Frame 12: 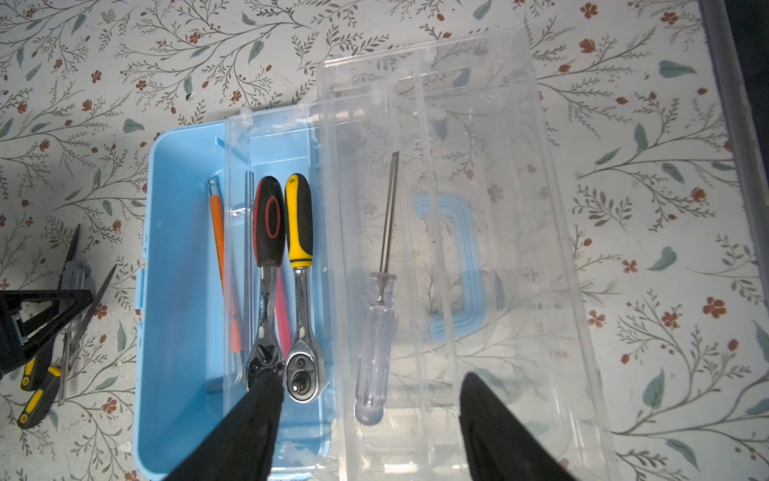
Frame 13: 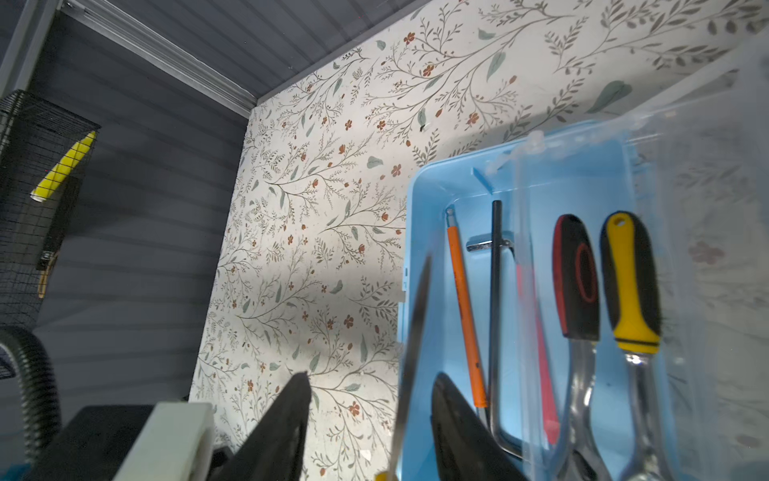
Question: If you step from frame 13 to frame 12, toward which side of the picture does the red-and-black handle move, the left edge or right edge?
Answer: left edge

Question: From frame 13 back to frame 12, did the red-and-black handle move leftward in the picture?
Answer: yes

